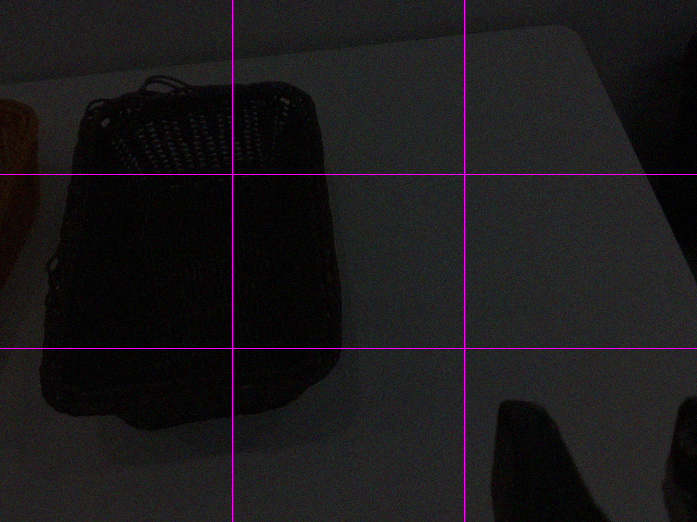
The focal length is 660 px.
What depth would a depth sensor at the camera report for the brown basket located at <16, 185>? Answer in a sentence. The brown basket located at <16, 185> is at a depth of 563 mm.
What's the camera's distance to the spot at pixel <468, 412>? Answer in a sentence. From where the picture was taken, the spot at pixel <468, 412> is about 493 mm away.
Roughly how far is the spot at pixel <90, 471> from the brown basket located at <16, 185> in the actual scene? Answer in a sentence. The straight-line distance between the spot at pixel <90, 471> and the brown basket located at <16, 185> is 249 mm.
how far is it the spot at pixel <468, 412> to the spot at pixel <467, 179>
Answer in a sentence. Measured point to point, the spot at pixel <468, 412> and the spot at pixel <467, 179> are 227 mm apart.
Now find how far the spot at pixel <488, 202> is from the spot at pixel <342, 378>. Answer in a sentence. Taking depth into account, the spot at pixel <342, 378> and the spot at pixel <488, 202> are 215 mm apart.
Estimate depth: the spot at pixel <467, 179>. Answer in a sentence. The spot at pixel <467, 179> sits 617 mm from the camera.
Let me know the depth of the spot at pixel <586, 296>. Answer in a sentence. In camera coordinates, the spot at pixel <586, 296> has a depth of 543 mm.
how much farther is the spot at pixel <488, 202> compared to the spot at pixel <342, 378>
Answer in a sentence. Taking the spot at pixel <342, 378> as the reference, the spot at pixel <488, 202> is farther away by 88 mm.
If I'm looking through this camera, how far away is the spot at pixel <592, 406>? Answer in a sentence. By my estimate, the spot at pixel <592, 406> is 493 mm from the camera.
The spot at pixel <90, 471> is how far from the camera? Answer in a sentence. The spot at pixel <90, 471> lies at roughly 484 mm from the camera.
